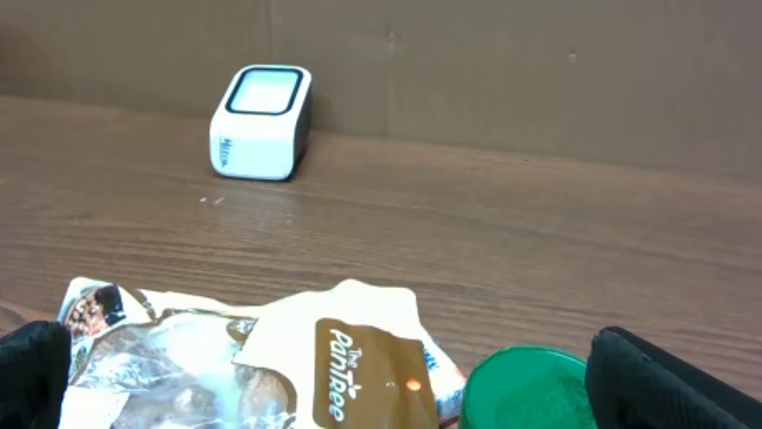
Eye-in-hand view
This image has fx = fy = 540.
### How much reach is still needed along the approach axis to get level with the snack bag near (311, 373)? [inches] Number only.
5.2

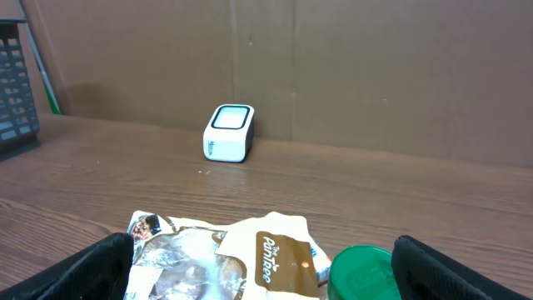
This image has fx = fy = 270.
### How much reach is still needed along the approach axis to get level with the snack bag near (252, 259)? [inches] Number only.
5.2

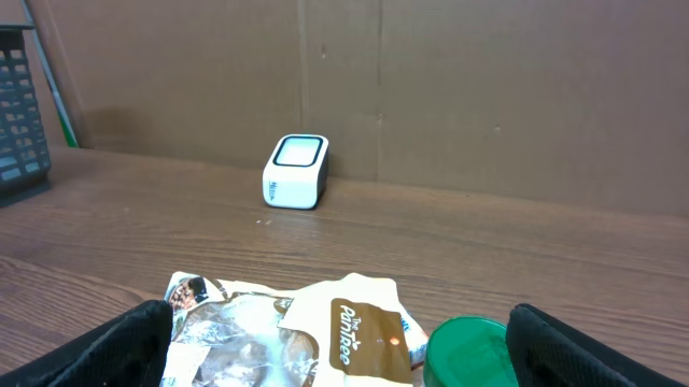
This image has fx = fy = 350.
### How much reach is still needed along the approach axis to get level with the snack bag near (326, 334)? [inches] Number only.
5.2

